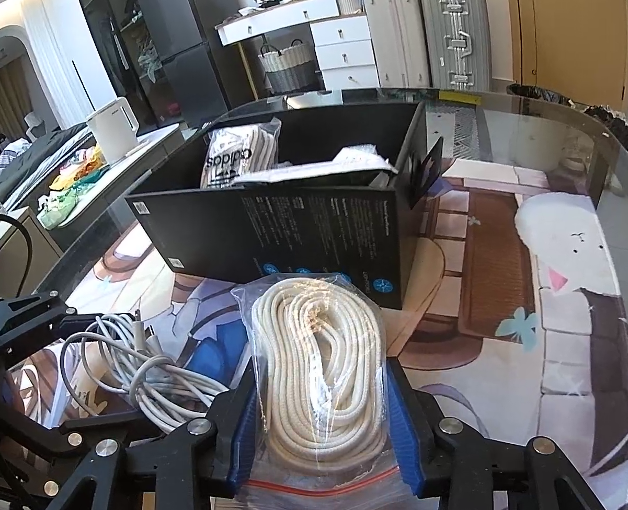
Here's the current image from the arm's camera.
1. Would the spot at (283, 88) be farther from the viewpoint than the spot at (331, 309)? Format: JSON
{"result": true}
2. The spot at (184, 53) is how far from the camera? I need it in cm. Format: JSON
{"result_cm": 188.8}
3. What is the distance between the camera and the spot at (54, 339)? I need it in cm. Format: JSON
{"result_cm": 15.2}
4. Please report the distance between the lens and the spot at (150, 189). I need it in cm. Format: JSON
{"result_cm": 20.8}
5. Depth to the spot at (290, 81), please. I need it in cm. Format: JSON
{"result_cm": 189.2}
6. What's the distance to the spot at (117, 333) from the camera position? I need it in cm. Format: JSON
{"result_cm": 15.3}
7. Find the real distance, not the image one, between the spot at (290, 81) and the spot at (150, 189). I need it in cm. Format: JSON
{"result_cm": 201.0}
